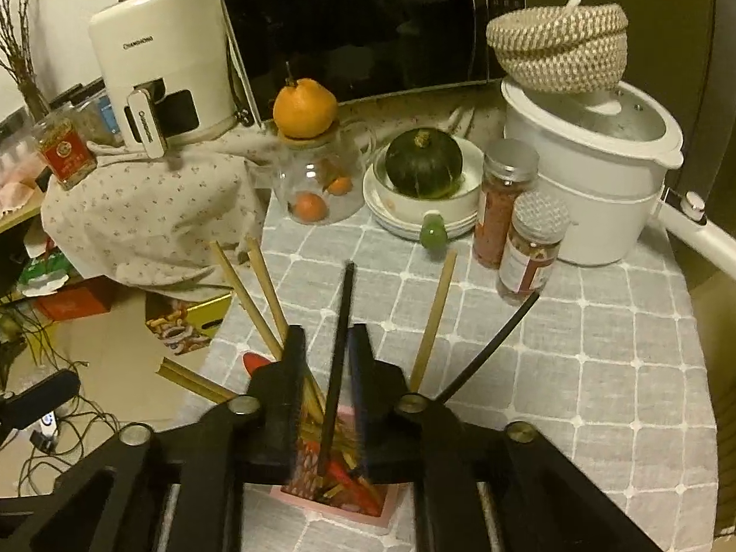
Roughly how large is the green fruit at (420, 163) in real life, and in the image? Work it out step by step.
Physical size ≈ 9.6 cm
Endpoints: (384, 163), (462, 163)
Size in pixels = 462 − 384 = 78 px
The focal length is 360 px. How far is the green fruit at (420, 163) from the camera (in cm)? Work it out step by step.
Distance = focal length × physical size / size in pixels = 360 × 9.6 / 78 = 44.3 cm
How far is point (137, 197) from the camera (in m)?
0.562
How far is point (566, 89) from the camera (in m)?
0.278
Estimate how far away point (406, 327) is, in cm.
36.5
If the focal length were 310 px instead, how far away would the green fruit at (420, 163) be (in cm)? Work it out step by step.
Distance = focal length × physical size / size in pixels = 310 × 9.6 / 78 = 38.2 cm
